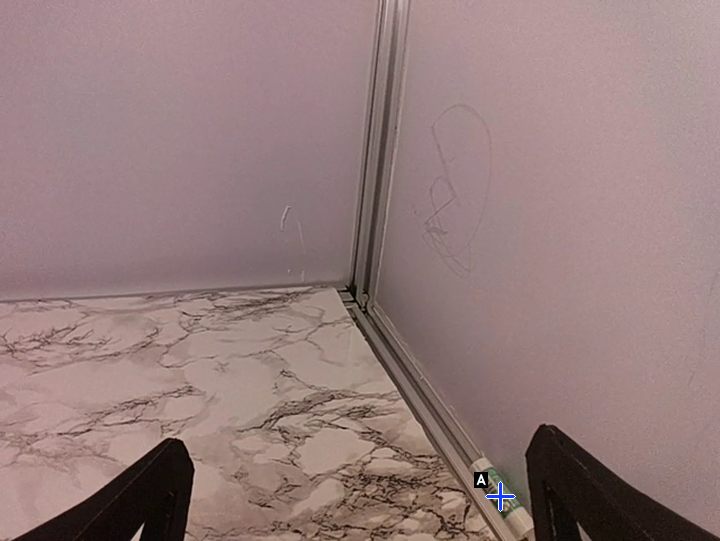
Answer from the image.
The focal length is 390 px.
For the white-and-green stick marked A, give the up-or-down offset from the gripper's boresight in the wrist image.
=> Down: 19.3 centimeters.
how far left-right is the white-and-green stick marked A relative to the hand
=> Right: 12.1 centimeters.
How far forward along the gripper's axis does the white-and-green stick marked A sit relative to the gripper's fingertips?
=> About 9.2 centimeters.
